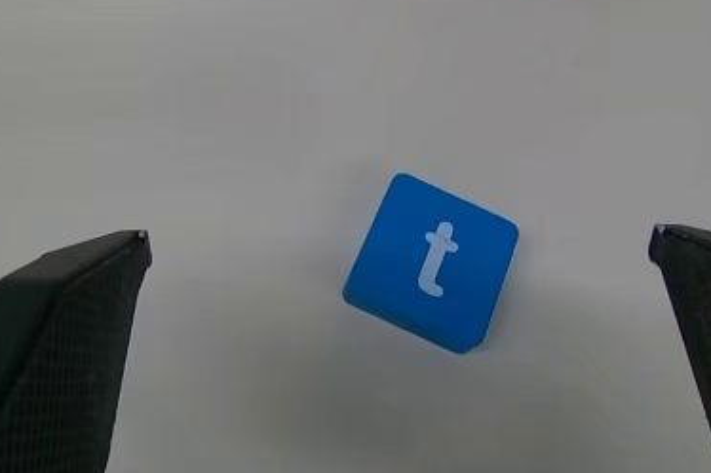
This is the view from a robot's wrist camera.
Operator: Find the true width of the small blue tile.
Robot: about 0.032 metres
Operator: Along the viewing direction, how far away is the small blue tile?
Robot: about 0.167 metres
